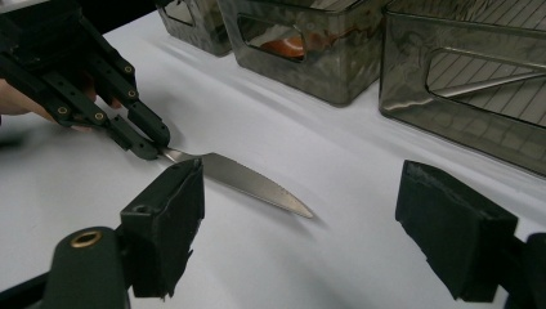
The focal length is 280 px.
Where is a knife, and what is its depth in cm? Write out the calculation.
Pixel: (249, 184)
Endpoints: (234, 190), (245, 166)
Size in pixels = √((245 − 234)² + (190 − 166)²) = 26 px
True size ≈ 1.9 cm
Depth = focal length × true size ÷ size in pixels = 280 × 1.9 ÷ 26 = 20.5 cm
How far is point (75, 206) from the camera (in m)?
0.215
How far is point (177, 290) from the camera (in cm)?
15.3
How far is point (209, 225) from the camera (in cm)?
17.6
